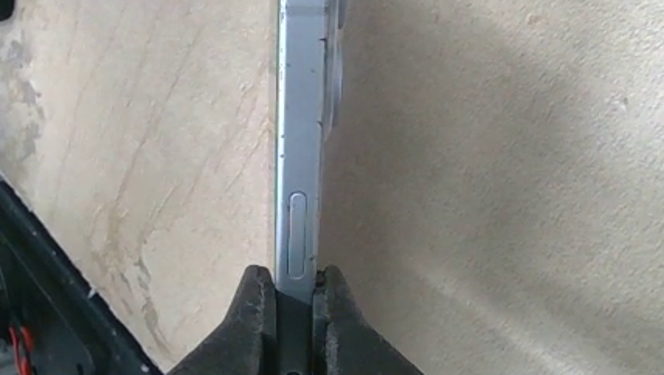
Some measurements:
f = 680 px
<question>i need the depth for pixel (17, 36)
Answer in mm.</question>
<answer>approx. 320 mm</answer>
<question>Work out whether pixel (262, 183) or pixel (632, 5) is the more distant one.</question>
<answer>pixel (262, 183)</answer>
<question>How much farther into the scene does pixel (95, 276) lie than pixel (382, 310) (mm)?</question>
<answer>approx. 118 mm</answer>
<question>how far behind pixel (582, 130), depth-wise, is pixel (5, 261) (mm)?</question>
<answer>approx. 193 mm</answer>
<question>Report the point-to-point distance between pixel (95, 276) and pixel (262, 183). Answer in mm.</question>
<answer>approx. 134 mm</answer>
